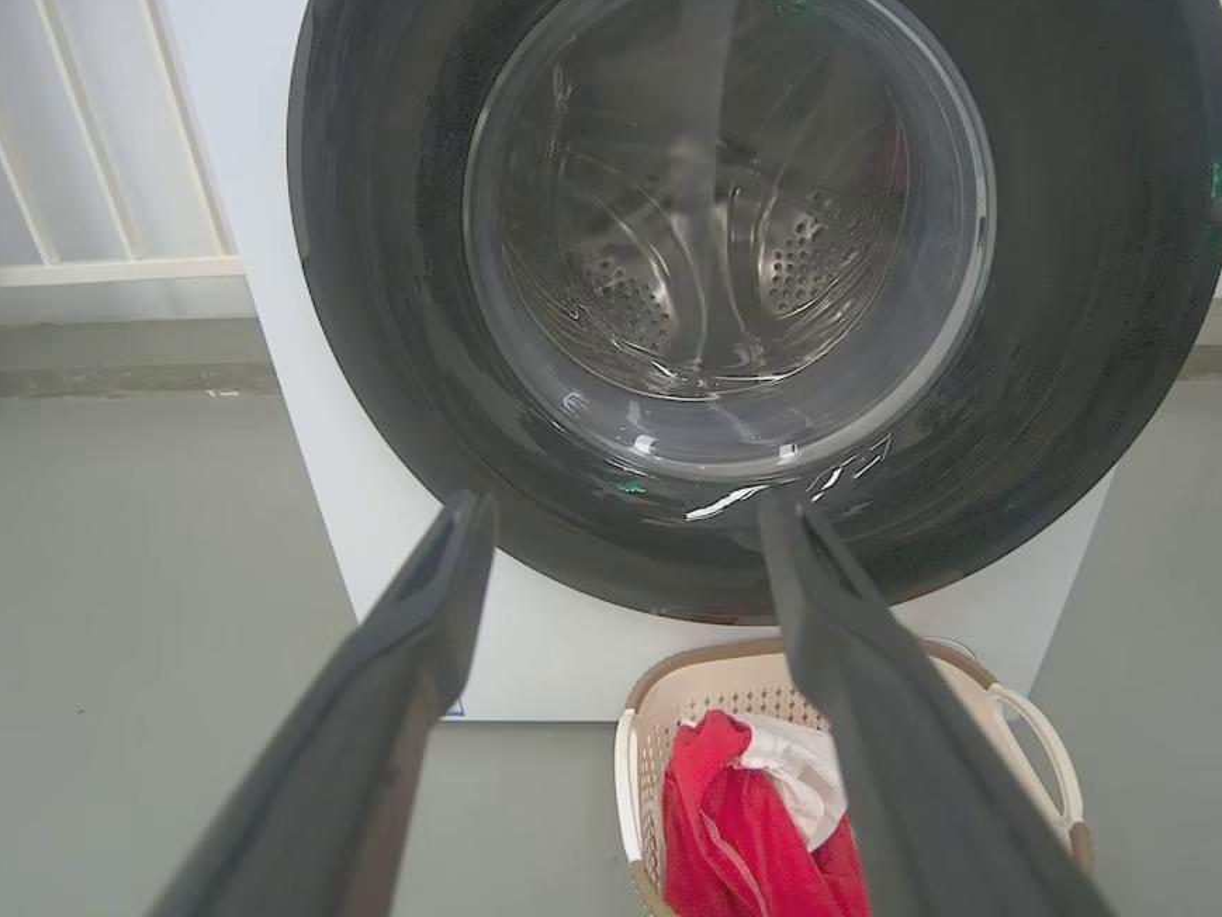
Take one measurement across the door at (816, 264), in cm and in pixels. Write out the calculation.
Actual size ≈ 48.5 cm
Edge pixels: (303, 264), (1221, 264)
Size in the image = 1221 − 303 = 918 px
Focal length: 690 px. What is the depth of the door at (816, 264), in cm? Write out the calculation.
Distance = focal length × actual size ÷ size in the image = 690 × 48.5 ÷ 918 = 36.5 cm
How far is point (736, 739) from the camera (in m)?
0.424
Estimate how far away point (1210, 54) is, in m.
0.280
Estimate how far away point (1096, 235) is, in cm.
36.0
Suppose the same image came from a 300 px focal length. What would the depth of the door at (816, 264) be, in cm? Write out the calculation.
Distance = focal length × actual size ÷ size in the image = 300 × 48.5 ÷ 918 = 15.8 cm
